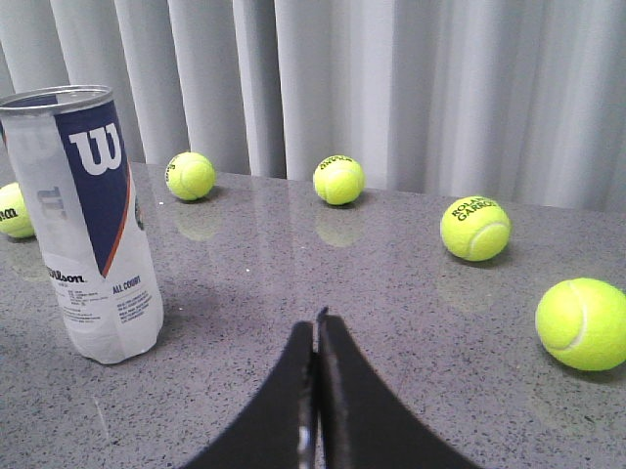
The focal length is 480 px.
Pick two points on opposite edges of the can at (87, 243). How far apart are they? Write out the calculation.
Real span: about 21.2 cm
Edge pixels: (50, 88), (116, 361)
Apparent span = sqrt((116 - 50)^2 + (361 - 88)^2) = 281 px
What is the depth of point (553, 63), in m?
0.586
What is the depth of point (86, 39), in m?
0.802
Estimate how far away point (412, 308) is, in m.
0.436
